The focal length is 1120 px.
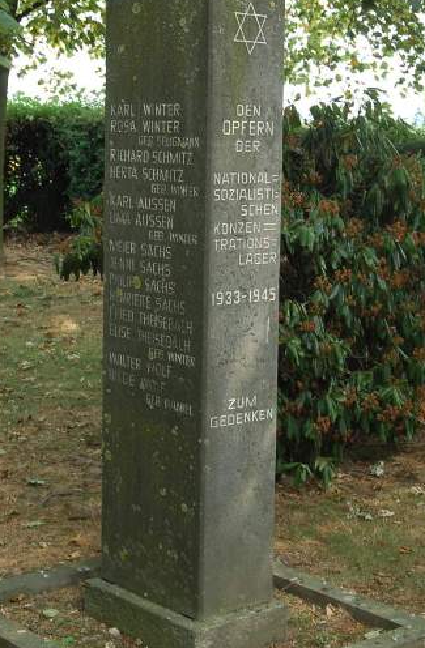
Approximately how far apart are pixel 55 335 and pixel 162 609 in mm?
6164

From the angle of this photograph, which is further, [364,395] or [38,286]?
[38,286]

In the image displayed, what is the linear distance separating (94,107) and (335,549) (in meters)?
13.9

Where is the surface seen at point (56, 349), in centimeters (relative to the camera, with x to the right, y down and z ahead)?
(-138, 23, 985)

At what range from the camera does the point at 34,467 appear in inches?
274

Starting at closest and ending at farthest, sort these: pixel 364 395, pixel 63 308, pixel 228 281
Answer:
pixel 228 281
pixel 364 395
pixel 63 308

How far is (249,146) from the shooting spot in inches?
166

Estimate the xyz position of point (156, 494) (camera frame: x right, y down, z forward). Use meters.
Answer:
(-0.22, 0.68, 4.45)

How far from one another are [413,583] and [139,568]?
144 cm

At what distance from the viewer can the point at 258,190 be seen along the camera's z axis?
4269mm

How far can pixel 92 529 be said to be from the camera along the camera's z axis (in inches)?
231

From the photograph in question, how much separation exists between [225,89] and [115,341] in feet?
3.87

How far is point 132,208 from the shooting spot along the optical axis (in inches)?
177

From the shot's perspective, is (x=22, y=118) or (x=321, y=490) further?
(x=22, y=118)

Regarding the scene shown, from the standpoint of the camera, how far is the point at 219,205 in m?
4.13

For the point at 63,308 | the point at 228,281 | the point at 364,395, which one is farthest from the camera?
the point at 63,308

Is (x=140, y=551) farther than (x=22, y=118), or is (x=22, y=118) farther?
(x=22, y=118)

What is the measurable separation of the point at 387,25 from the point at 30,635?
10.4 m

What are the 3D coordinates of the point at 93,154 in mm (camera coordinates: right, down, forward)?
(-1810, -2576, 16884)

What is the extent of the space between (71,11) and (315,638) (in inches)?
417

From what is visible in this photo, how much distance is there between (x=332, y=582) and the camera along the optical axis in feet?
17.2

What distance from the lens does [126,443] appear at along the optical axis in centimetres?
460

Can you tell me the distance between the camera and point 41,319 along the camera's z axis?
36.1 ft
